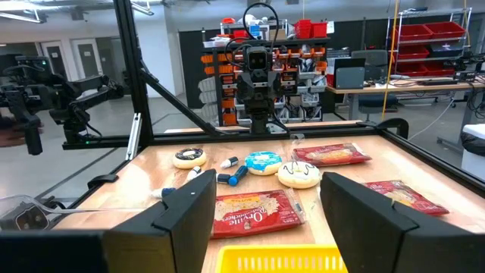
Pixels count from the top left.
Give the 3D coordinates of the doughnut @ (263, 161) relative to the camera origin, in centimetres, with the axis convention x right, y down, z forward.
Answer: 4.3, 5.2, 54.2
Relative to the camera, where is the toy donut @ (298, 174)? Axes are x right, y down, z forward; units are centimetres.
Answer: 10.8, 7.2, 48.4
